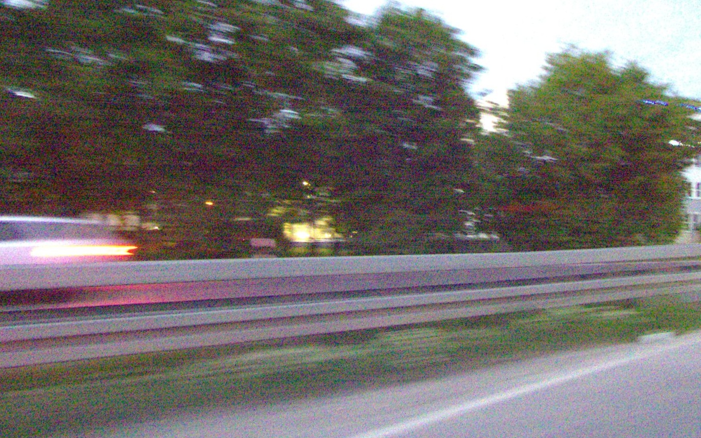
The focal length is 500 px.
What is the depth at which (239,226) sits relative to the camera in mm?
17122

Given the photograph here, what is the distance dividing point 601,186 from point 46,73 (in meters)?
23.6

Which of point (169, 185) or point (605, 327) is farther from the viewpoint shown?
point (169, 185)

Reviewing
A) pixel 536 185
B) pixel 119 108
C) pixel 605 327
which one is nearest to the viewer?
pixel 605 327

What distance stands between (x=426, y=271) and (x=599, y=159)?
20.2 meters

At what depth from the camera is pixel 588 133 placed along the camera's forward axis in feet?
70.6

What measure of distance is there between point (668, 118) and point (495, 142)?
7.80m

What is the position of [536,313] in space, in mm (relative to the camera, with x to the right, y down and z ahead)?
(2548, 1235, 6722)

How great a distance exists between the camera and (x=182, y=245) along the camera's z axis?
17362 mm

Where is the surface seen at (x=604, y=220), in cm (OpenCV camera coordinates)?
(1210, 6, 2309)

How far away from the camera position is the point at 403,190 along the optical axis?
1913cm

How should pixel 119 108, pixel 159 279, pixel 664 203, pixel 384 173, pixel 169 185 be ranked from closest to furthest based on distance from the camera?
1. pixel 159 279
2. pixel 119 108
3. pixel 169 185
4. pixel 384 173
5. pixel 664 203

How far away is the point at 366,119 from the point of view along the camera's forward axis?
58.5 ft

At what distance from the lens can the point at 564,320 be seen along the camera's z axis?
633 cm

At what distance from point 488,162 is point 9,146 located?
1969 cm

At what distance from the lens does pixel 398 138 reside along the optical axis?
1900cm

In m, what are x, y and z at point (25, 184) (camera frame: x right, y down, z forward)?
(-10.36, -1.06, 16.91)

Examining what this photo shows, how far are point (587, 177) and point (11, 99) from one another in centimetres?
2298

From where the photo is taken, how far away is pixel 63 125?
15.0 meters

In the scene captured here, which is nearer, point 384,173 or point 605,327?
point 605,327

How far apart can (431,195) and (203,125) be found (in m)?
8.87

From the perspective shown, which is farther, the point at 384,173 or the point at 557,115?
the point at 557,115

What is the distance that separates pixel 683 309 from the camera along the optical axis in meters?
7.35
